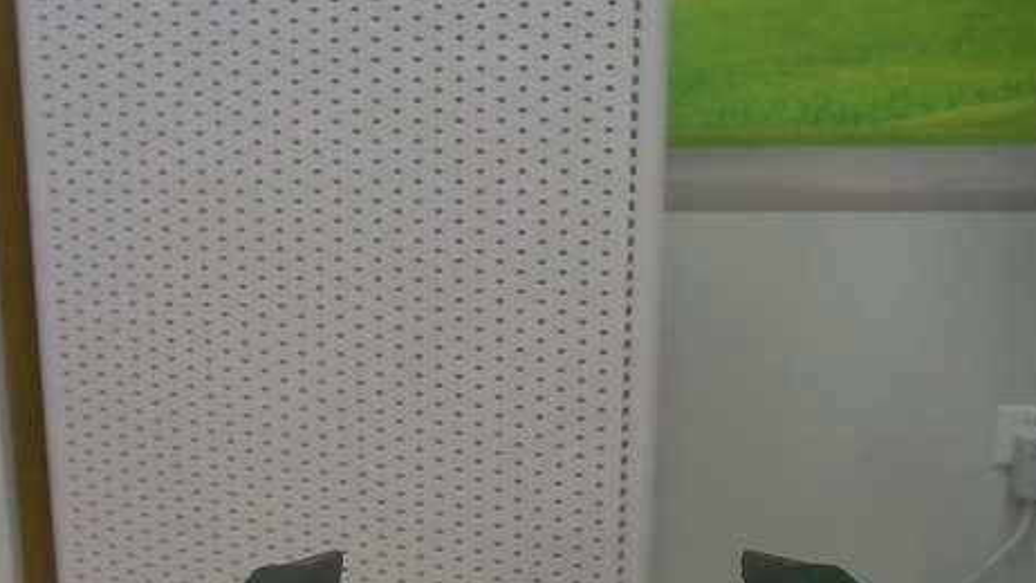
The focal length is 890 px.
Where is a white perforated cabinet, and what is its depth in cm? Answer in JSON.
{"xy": [328, 288], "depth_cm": 74.7}
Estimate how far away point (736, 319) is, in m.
1.210
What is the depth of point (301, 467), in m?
0.775
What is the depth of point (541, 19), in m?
0.690
